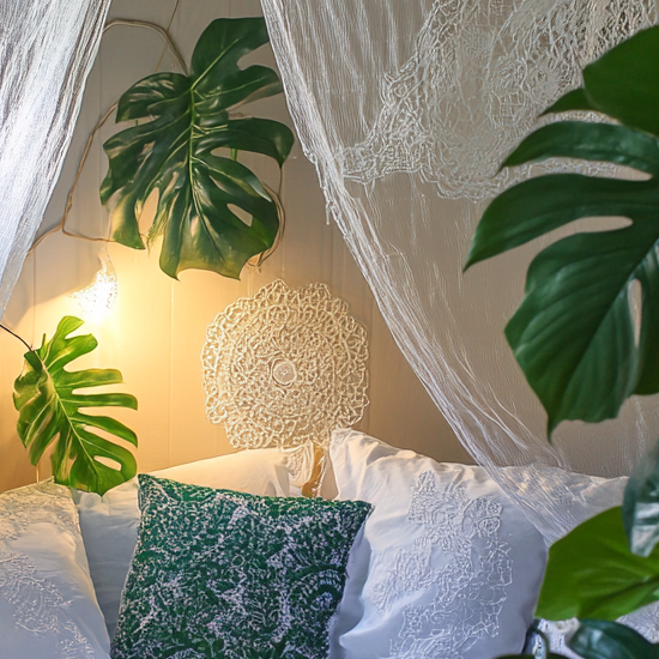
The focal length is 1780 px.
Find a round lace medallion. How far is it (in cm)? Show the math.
Pixel: (284, 367)
Edges: (205, 407), (363, 328)
Size in the image = sqrt((363 - 205)^2 + (407 - 328)^2) = 177 px
Actual size: about 39.3 cm
Distance from the camera = focal length * actual size / size in the image = 1780 * 39.3 / 177 = 395.2 cm
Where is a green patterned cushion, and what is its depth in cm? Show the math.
Pixel: (234, 587)
Edges: (119, 626), (366, 517)
Size in the image = sqrt((366 - 119)^2 + (626 - 517)^2) = 270 px
Actual size: about 51.6 cm
Distance from the camera = focal length * actual size / size in the image = 1780 * 51.6 / 270 = 340.2 cm
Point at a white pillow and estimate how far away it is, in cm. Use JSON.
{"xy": [430, 581], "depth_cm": 322.5}
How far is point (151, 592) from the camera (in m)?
3.397
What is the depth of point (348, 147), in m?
2.719
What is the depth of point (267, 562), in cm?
337.6
